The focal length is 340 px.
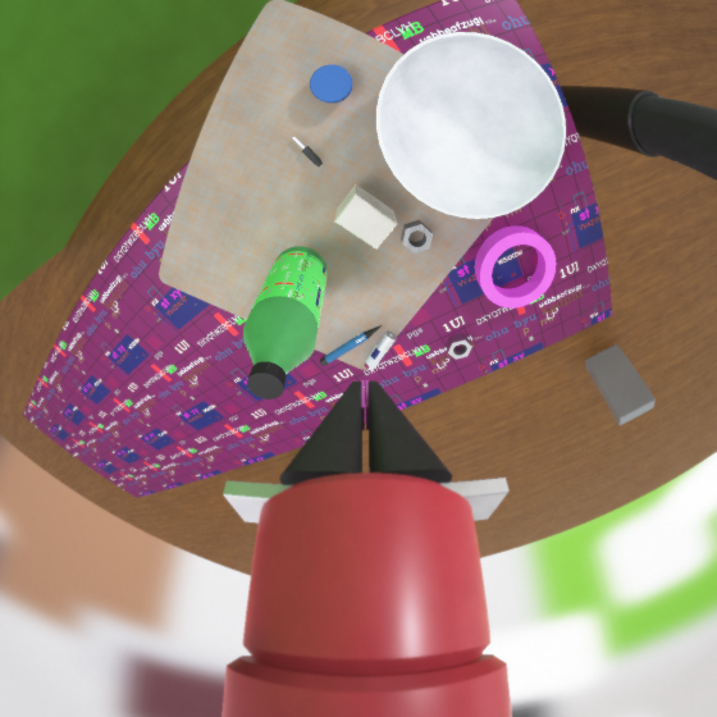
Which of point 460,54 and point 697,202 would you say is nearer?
point 460,54

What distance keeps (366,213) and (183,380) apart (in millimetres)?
434

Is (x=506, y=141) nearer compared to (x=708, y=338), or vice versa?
(x=506, y=141)

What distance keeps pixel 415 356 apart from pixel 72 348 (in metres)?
0.647

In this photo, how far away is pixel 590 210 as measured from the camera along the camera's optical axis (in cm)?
33.3

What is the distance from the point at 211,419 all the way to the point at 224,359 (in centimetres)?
17.5

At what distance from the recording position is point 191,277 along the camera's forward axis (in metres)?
0.407

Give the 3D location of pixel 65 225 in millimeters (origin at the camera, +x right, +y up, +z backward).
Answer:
(-1063, 482, -822)

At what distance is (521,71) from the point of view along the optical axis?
20.4 cm

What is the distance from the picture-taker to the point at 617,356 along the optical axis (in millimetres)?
1266

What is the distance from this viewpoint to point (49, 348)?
134.1 centimetres

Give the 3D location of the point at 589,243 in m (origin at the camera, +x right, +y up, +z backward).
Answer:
(0.316, 0.157, -0.364)

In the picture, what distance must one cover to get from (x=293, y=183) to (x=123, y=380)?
19.74 inches

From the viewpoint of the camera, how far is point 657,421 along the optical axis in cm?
178.7

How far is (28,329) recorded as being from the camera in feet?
4.087

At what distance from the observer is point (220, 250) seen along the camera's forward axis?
0.384 metres

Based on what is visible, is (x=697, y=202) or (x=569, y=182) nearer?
(x=569, y=182)
